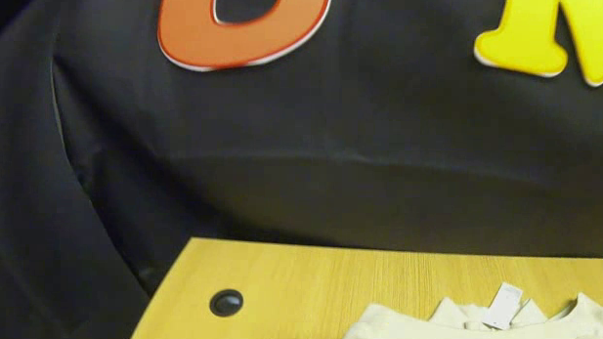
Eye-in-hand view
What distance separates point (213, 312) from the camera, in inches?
about 15.8 inches
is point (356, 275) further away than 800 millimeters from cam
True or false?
false
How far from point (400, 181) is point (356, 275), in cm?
about 17.0 centimeters
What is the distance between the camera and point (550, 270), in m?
about 0.361 meters
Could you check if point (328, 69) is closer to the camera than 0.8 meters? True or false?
true
